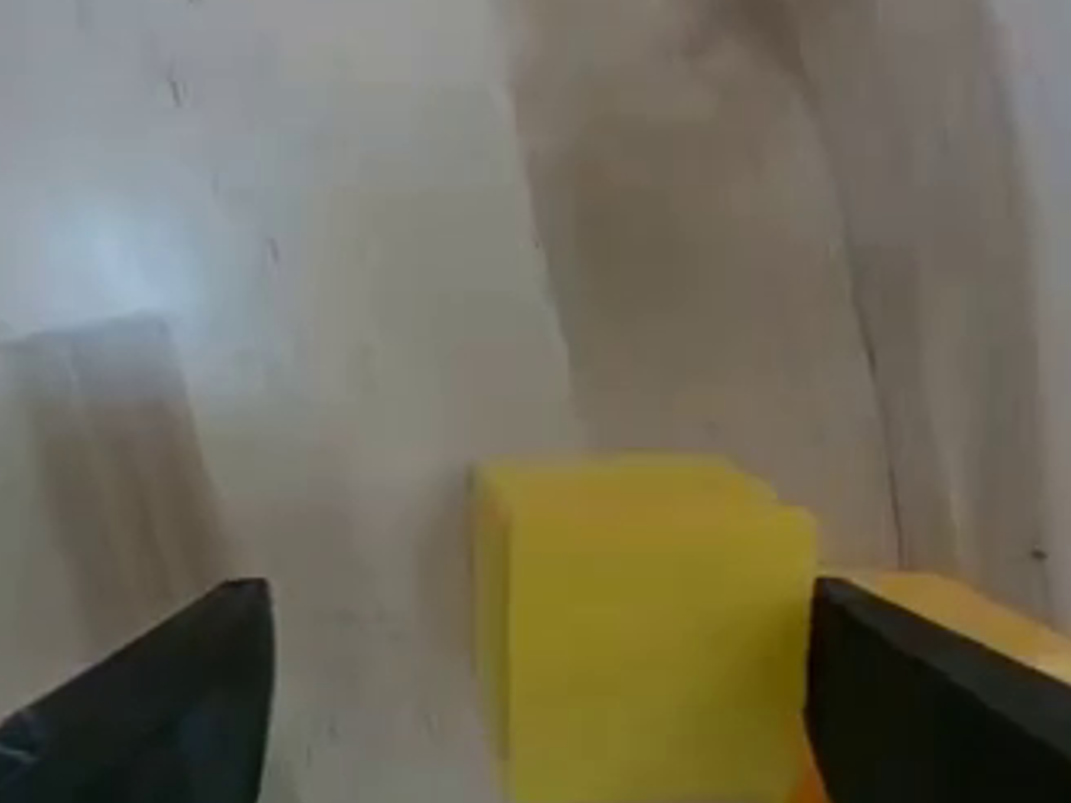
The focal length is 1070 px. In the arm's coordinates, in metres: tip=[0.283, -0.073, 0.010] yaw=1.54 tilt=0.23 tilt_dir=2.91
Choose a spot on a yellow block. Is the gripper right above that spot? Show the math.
Yellow block: pixel (648, 569)
Where the gripper would land: (562, 634)
Offset right in the image: about 0.007 m
Offset up in the image: about 0.008 m
Image right, in the arm's axes = (cos(yaw), sin(yaw)) = (cos(1.54), sin(1.54)) = (0.031, 1.000)
Image up, in the arm's axes = (-sin(yaw), cos(yaw)) = (-1.000, 0.031)
Move = offset right * image right + offset up * image up = 0.007 * (0.031, 1.000) + 0.008 * (-1.000, 0.031) = (-0.008, 0.007) m
Goal = tip + move = (0.283, -0.073) + (-0.008, 0.007) = (0.275, -0.066) m
Length of the move = sqrt((-0.008)^2 + 0.007^2) = 0.011 m
Lined up (within 0.02 m)? 0.011 < 0.02, so yes
